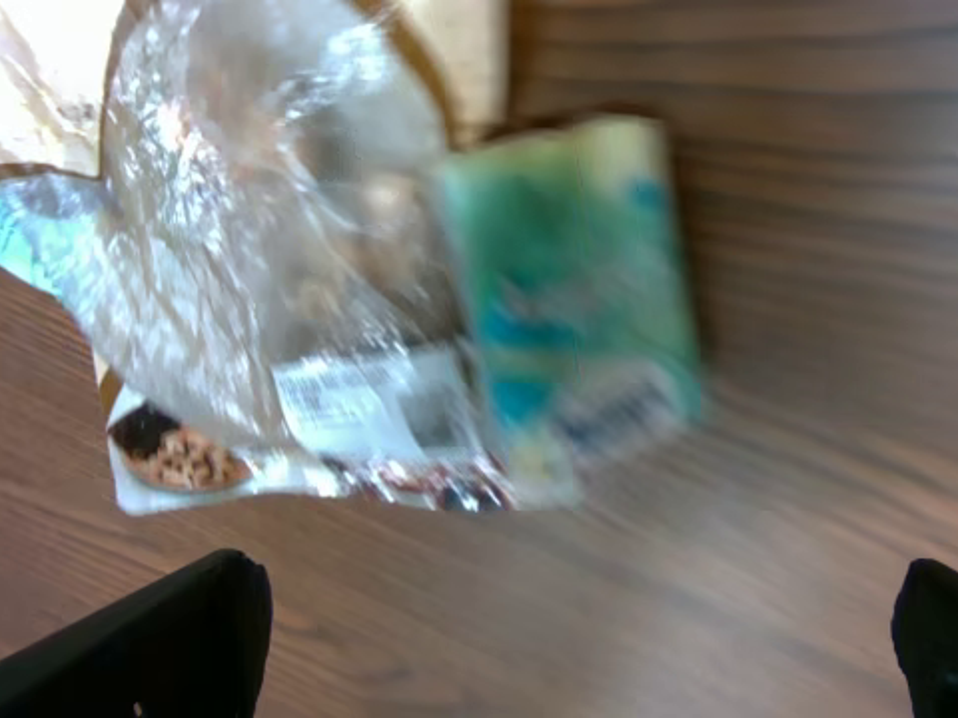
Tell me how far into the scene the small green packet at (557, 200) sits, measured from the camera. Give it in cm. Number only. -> 13.8
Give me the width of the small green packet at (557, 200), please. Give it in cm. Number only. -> 5.1
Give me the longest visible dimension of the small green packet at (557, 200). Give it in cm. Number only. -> 7.6
